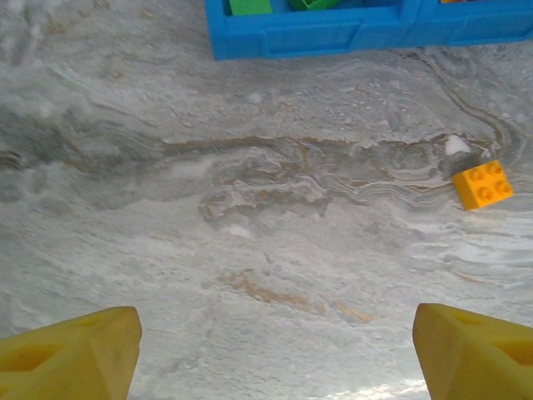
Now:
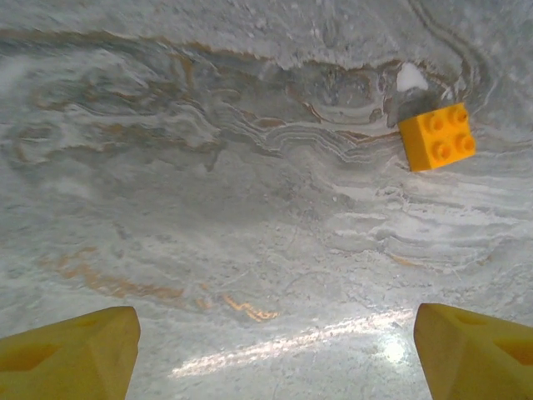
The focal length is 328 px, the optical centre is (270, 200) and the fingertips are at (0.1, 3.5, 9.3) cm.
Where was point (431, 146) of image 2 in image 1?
[477, 191]
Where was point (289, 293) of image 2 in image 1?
[382, 302]
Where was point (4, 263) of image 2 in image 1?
[199, 279]
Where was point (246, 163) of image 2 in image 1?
[345, 211]
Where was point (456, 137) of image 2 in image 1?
[496, 184]
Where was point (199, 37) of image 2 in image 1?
[310, 133]
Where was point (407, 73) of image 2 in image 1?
[453, 142]
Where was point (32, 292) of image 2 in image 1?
[215, 298]
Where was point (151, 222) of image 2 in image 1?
[286, 252]
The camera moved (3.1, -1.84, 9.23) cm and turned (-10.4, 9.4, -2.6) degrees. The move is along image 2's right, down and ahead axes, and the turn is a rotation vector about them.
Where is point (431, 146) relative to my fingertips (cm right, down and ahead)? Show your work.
Match in image 1: (477, 191)
Lens distortion: small, but the parallax is too slight for a reliable depth
Estimated depth ~ 18.2 cm
Right of the camera = (x - centre x) * depth / focal length = (431 - 270) * 18.2 / 328 = 8.9 cm
Down from the camera = (y - centre y) * depth / focal length = (146 - 200) * 18.2 / 328 = -3.0 cm
From the fingertips = (right, down, depth) - fingertips = (8.9, -3.0, 18.2) - (0.1, 3.5, 9.3) = (8.8, -6.5, 8.9) cm
If I closed now, would that point be between the fingertips? no
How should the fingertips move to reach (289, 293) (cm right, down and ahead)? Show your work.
Match in image 1: (382, 302)
Lens distortion: small
Without the rotation = (382, 302) rotated by (10.4, -9.4, 2.6) degrees = (318, 240)
Parallax in y = 240 - 293 = -53 px
Pixels from centre = 240 - 200 = 40 px
Depth = (focal length * move down - pixels from centre * move ahead) / parallax = (328 * (-1.84) - 40 * 9.23) / (-53) = (-603.52 - 369.2) / (-53) = -972.72 / (-53) = 18.4 cm
Right of the camera = (x - centre x) * depth / focal length = (289 - 270) * 18.4 / 328 = 1.1 cm
Down from the camera = (y - centre y) * depth / focal length = (293 - 200) * 18.4 / 328 = 5.2 cm
From the fingertips = (right, down, depth) - fingertips = (1.1, 5.2, 18.4) - (0.1, 3.5, 9.3) = (1.0, 1.7, 9.1) cm
If I closed now, would that point be between the fingertips? no
